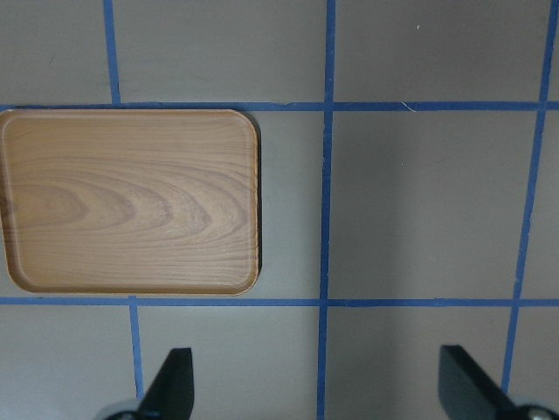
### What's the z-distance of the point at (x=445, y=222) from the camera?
About 486 mm from the camera.

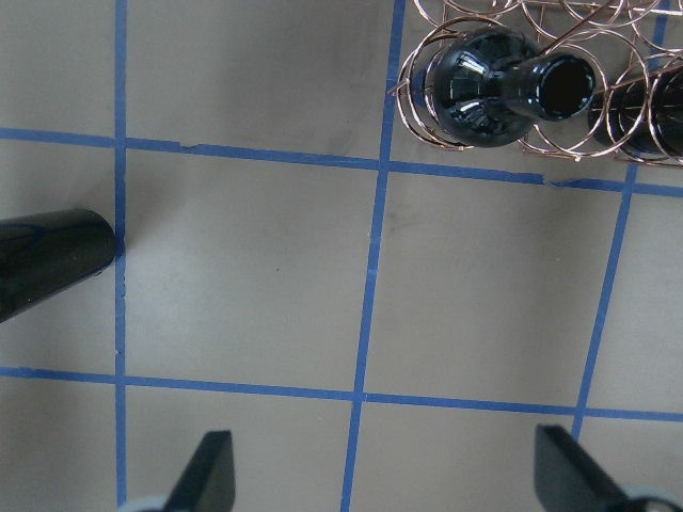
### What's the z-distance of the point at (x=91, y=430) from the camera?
About 518 mm from the camera.

